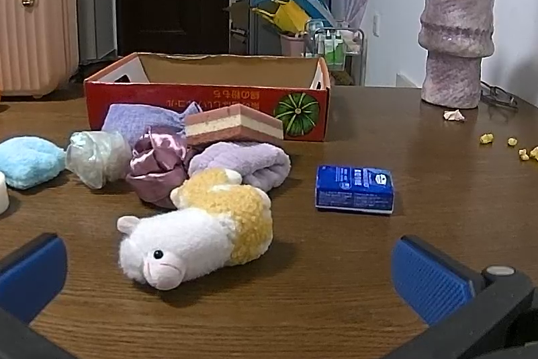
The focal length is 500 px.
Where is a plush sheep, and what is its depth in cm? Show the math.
Pixel: (220, 225)
Opposite edges: (119, 253), (269, 200)
Span in pixels = √((269 - 119)² + (253 - 200)²) = 159 px
Real span ≈ 11.8 cm
Distance = focal length × real span / span in pixels = 500 × 11.8 / 159 = 37.1 cm
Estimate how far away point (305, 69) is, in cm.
84.3
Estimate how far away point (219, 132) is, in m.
0.51
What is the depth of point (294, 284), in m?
0.36
